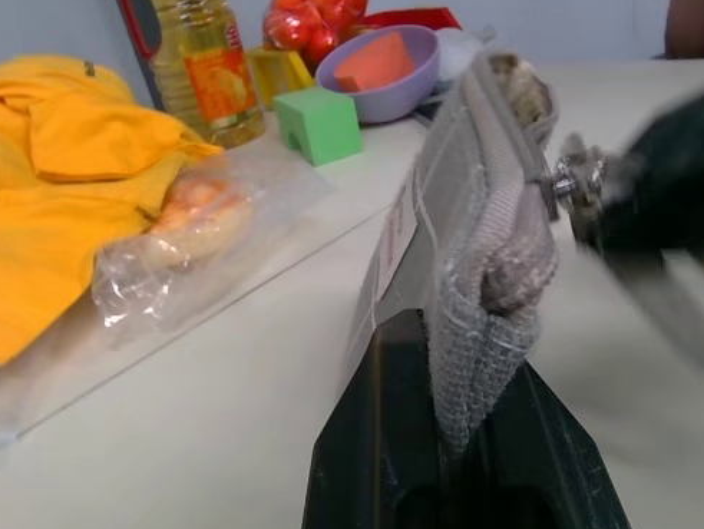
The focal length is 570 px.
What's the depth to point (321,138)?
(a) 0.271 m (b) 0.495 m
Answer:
(b)
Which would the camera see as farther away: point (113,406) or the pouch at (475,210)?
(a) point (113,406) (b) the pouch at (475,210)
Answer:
(a)
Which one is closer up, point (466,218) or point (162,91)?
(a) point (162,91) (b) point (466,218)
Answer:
(b)
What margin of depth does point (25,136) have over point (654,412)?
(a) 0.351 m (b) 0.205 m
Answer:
(b)
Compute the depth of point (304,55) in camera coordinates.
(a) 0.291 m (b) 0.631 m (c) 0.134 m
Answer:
(b)
